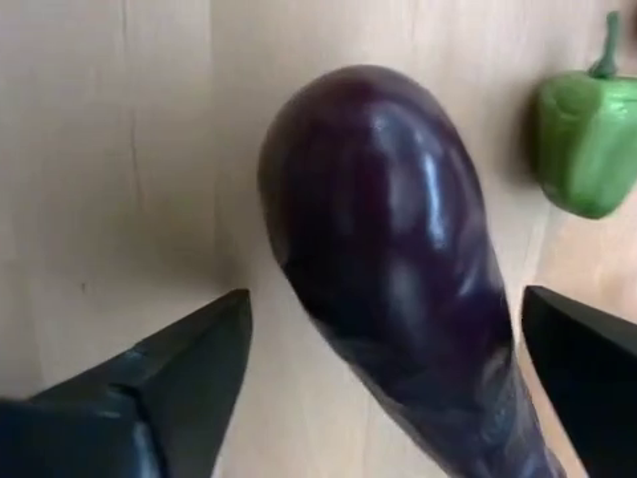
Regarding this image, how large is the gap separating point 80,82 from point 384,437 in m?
0.133

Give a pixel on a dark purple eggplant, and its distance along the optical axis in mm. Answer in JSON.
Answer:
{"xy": [389, 252], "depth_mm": 67}

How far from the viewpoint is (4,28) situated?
0.092 meters

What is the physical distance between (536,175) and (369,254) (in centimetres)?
7.4

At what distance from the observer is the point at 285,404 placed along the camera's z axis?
0.434ft

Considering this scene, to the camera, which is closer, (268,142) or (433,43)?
(268,142)

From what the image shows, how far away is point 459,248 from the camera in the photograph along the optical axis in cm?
7.1

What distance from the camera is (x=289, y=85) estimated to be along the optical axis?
0.335ft

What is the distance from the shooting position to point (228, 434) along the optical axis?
13.4cm

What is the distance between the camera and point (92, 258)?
111 mm

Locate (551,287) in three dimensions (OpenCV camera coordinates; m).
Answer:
(0.072, 0.015, 0.129)

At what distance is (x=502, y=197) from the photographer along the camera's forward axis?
0.117 meters

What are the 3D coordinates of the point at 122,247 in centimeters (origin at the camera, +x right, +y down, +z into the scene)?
(-4.9, 0.2, 11.1)

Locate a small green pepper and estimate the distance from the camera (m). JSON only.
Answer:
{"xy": [600, 126], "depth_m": 0.092}

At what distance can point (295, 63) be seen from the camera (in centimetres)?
10.1

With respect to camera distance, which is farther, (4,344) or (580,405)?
(4,344)

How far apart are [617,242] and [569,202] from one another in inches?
1.54

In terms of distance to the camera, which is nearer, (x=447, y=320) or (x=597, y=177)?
(x=447, y=320)

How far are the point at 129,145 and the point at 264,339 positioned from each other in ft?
0.204
